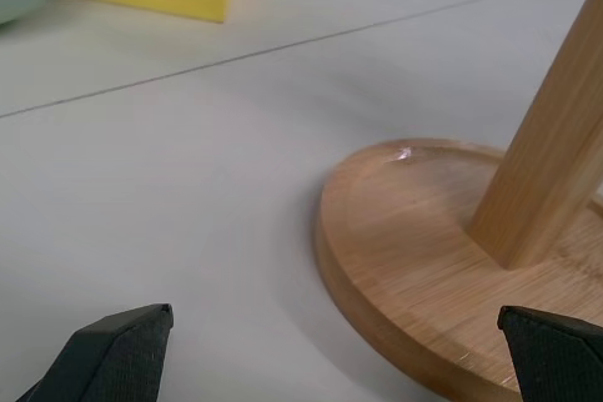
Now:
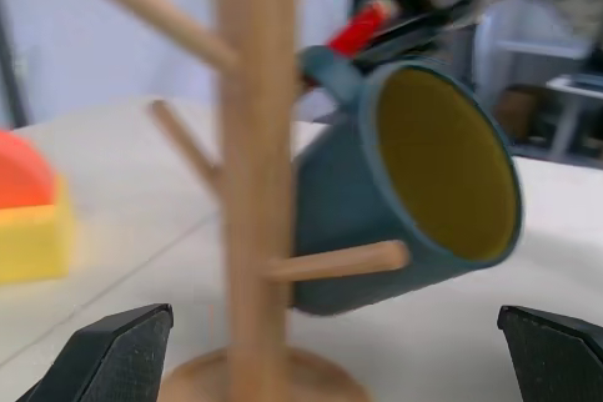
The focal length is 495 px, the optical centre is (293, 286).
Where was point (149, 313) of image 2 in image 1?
on the gripper
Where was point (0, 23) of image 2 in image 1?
out of view
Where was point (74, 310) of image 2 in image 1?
[229, 58]
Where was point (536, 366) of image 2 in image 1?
on the gripper
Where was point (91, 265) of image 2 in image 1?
[253, 23]
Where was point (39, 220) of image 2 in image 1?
out of view
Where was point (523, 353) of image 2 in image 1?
on the gripper
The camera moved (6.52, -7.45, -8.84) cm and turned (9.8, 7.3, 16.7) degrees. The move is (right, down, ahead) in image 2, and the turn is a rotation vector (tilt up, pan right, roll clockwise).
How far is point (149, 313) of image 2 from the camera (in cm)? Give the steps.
In image 1: it moves with the camera, so can't triangulate
Depth ≈ 9.1 cm
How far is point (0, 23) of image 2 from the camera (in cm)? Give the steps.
In image 1: out of view, so can't triangulate
Depth ≈ 82.9 cm
